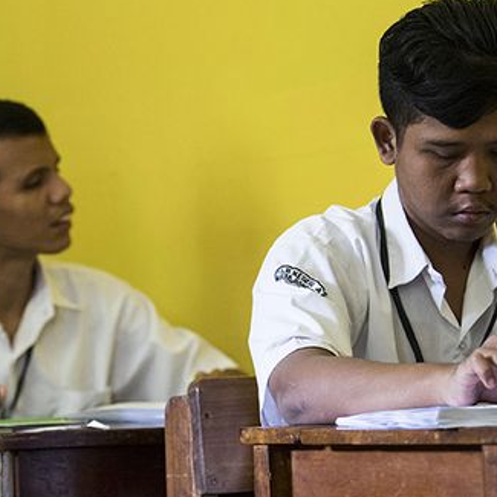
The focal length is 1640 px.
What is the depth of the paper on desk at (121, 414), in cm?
268.9
